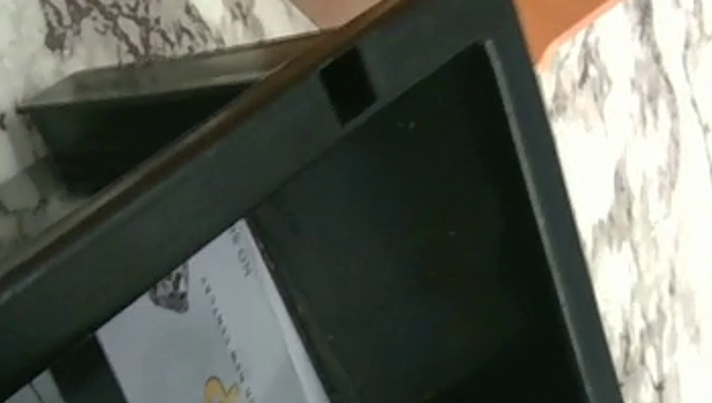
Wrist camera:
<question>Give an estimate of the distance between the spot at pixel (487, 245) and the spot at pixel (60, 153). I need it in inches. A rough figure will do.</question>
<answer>I get 3 in.</answer>
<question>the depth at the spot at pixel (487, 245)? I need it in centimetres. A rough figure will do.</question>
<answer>The camera is 14 cm from the spot at pixel (487, 245).</answer>
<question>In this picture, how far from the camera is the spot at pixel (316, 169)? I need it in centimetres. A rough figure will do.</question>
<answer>I'd estimate 16 cm.</answer>
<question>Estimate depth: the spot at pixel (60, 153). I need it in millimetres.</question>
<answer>Around 151 mm.</answer>
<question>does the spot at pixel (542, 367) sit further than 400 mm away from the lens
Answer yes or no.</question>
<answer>no</answer>
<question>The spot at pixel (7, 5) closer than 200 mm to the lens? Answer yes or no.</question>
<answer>yes</answer>
